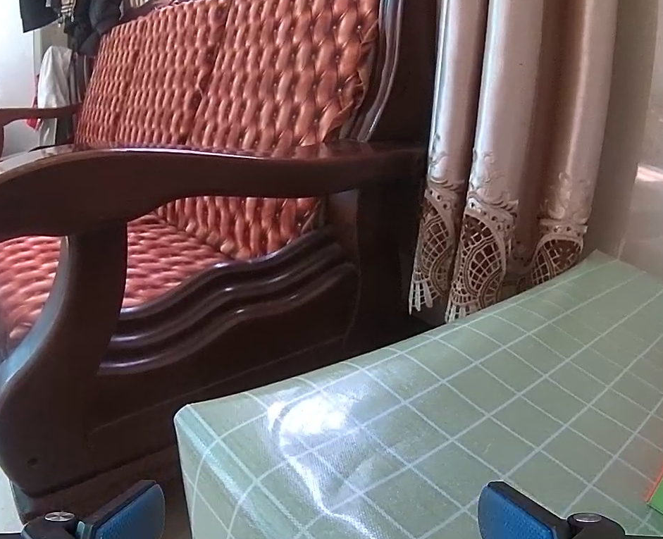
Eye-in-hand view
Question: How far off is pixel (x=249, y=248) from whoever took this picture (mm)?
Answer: 864 millimetres.

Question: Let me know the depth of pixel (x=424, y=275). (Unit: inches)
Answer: 25.9 inches.

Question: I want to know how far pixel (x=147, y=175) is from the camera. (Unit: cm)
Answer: 47.1 centimetres.

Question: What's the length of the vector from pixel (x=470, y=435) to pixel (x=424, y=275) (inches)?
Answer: 15.9 inches.

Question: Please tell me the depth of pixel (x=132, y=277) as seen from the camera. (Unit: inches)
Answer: 28.3 inches.

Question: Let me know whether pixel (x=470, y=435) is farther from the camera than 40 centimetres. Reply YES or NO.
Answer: NO.

